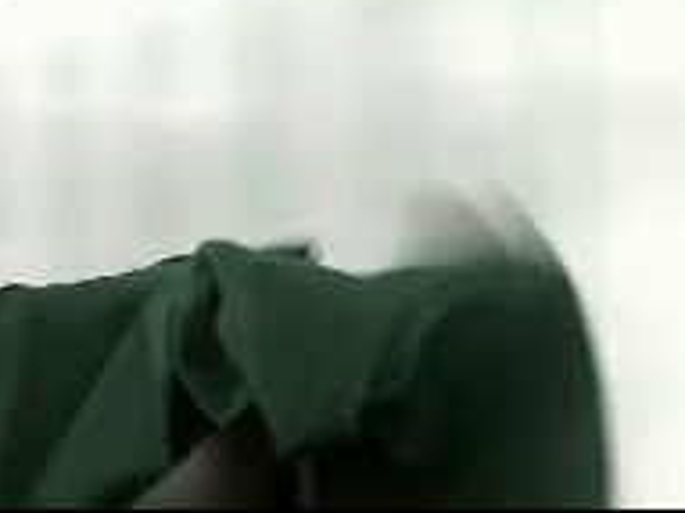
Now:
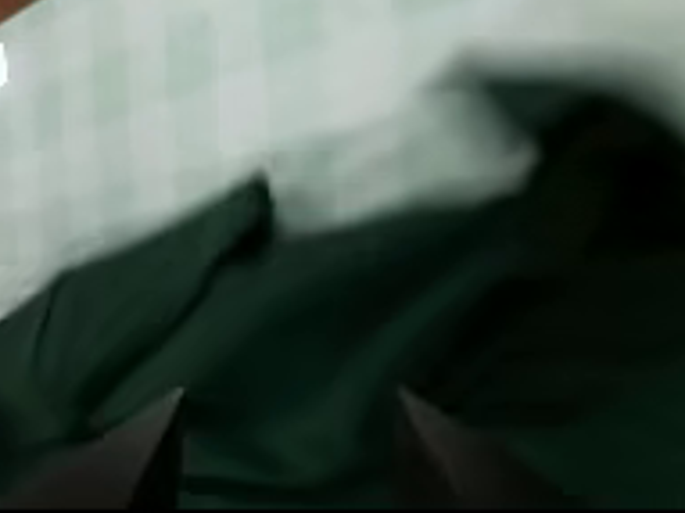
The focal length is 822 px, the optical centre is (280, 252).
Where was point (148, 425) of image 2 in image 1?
on the gripper
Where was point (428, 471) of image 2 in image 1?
on the gripper
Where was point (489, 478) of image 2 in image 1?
on the gripper
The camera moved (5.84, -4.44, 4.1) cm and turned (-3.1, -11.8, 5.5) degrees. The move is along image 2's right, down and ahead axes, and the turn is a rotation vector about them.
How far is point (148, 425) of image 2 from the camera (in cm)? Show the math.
Same point in image 1: it moves with the camera, so can't triangulate
Depth by eye ≈ 16.8 cm
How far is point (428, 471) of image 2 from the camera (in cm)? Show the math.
Same point in image 1: it moves with the camera, so can't triangulate
Depth by eye ≈ 16.4 cm
